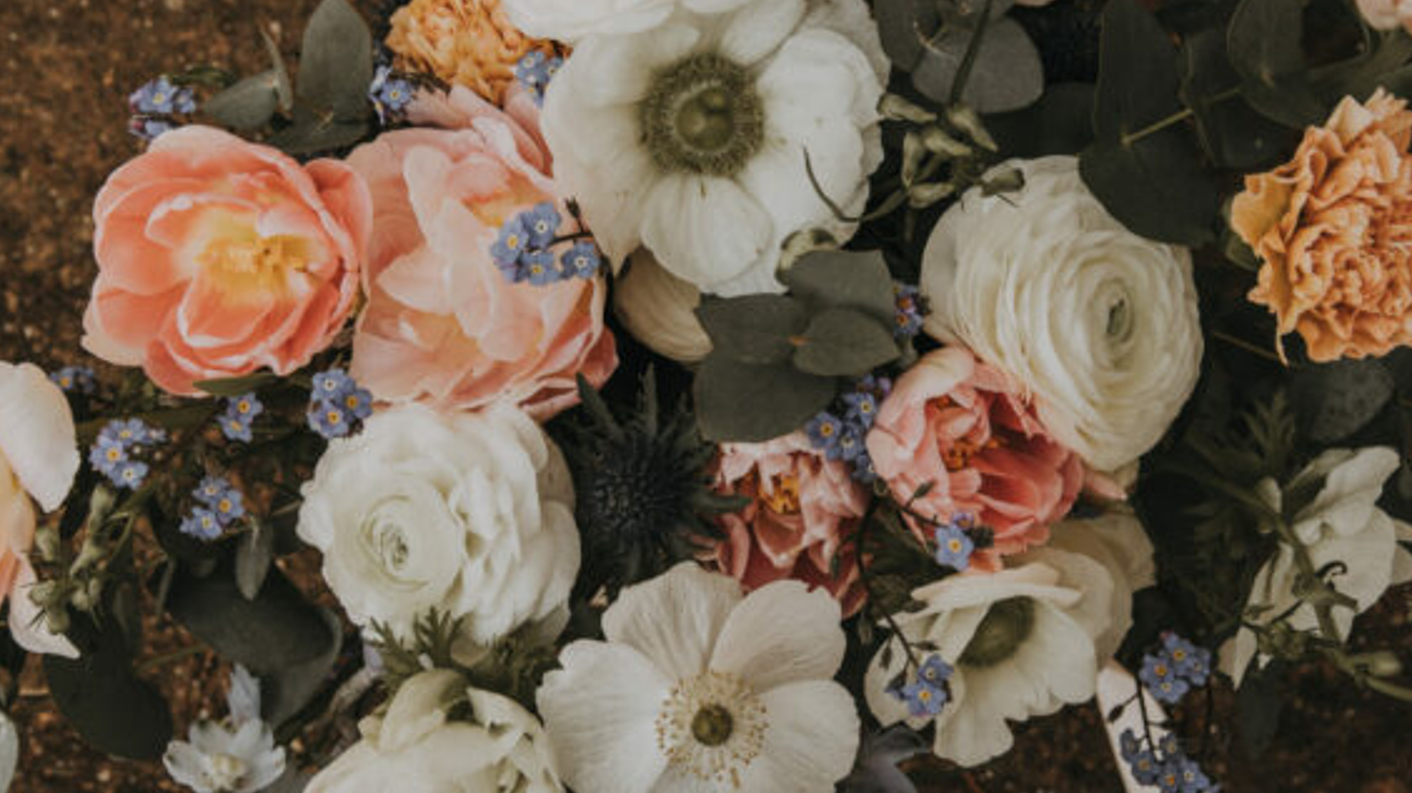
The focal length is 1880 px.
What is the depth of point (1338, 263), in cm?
37.5
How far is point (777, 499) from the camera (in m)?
0.413
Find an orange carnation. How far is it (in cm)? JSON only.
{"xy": [1350, 233], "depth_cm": 37.1}
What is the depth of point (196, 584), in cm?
44.2
